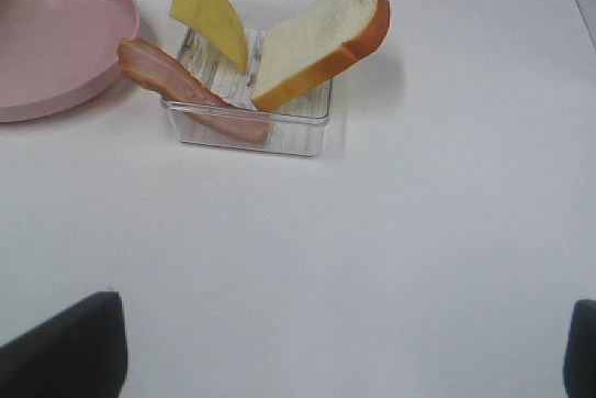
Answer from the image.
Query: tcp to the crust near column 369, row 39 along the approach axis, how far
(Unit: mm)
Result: 339
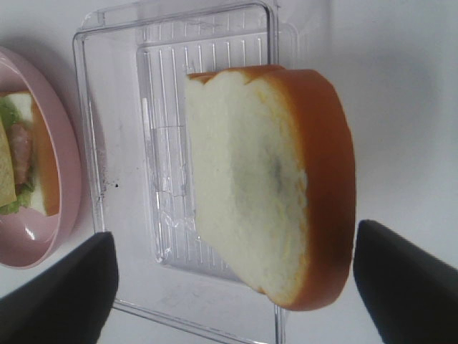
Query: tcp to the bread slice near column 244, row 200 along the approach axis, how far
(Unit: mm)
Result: 56
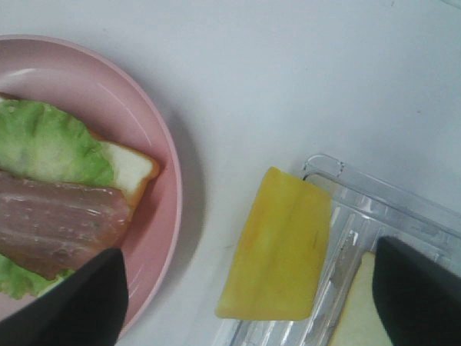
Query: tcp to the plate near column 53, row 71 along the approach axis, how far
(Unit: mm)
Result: 158
